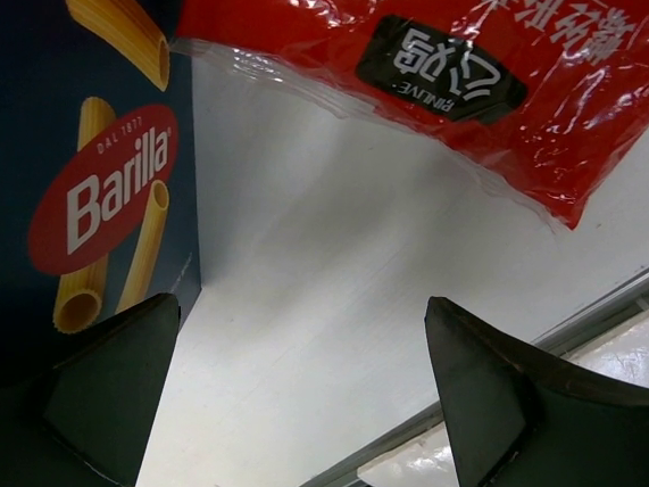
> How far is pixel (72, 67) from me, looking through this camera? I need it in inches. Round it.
~4in
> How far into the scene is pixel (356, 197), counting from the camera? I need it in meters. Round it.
~0.21m
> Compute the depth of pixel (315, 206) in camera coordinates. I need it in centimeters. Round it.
~21cm
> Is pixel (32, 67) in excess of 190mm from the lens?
No
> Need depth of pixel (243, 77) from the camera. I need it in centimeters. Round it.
~18cm
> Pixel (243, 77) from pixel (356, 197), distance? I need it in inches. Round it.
~3in
